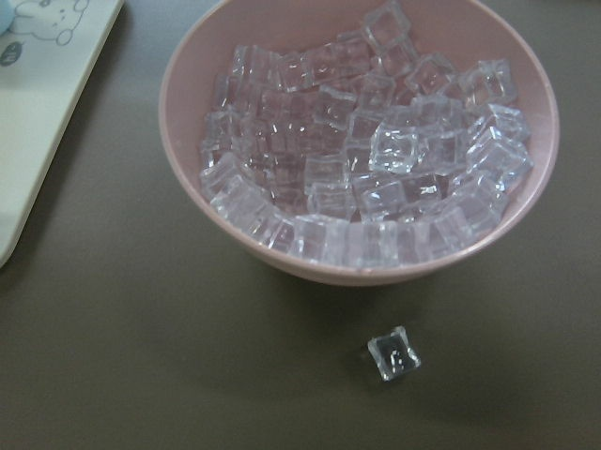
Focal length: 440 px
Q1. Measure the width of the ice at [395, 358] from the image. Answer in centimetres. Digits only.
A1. 2.2

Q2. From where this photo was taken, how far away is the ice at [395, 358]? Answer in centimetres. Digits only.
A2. 24.6

